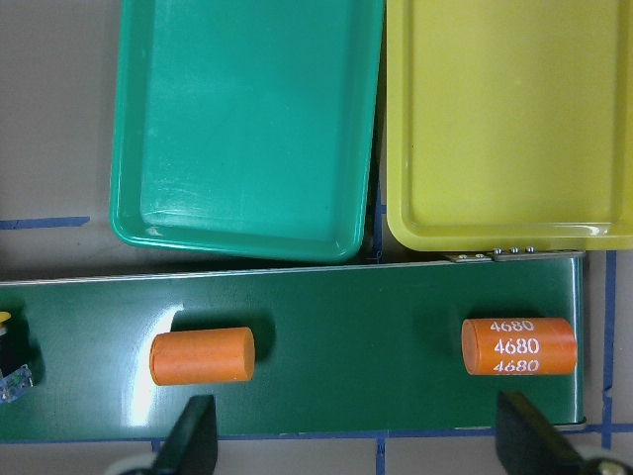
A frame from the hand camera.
Q1. From the camera's view, does the gripper sit left or right of the teal tray located at x=247, y=96?
A1. right

Q2. Does a forward translation of 80 centimeters carry the gripper's fingertips past the point level with the teal tray located at x=247, y=96?
A2. yes

Q3. Would moving the yellow tray located at x=510, y=91 left or right bring it to the horizontal centre of the image?
A3. left

Q4. Assess: does a 14 centimeters forward motion of the gripper leave the fingertips short of the yellow tray located at x=510, y=91?
A4. yes

